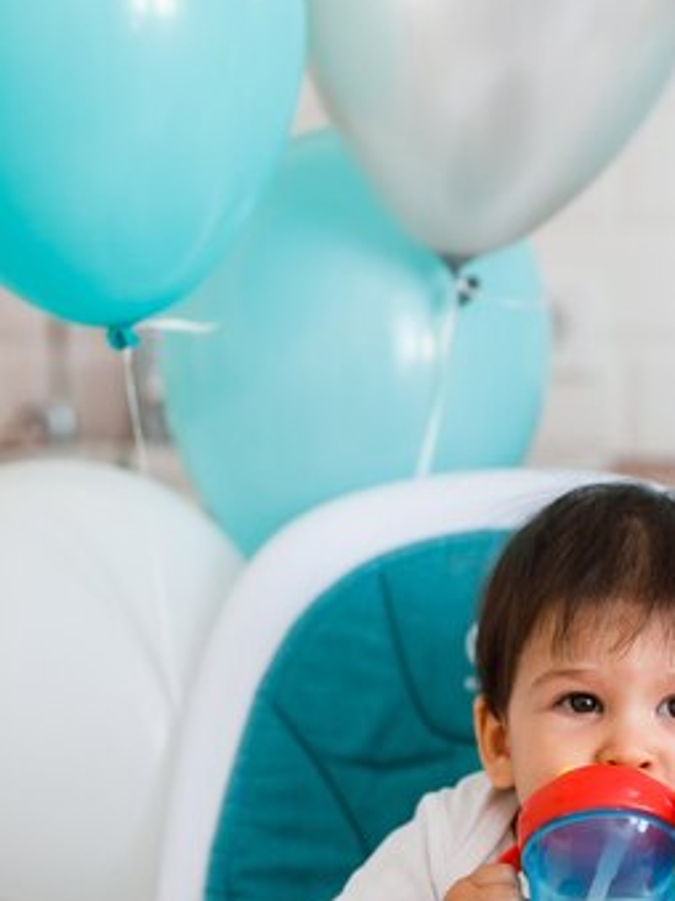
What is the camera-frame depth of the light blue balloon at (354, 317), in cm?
152.4
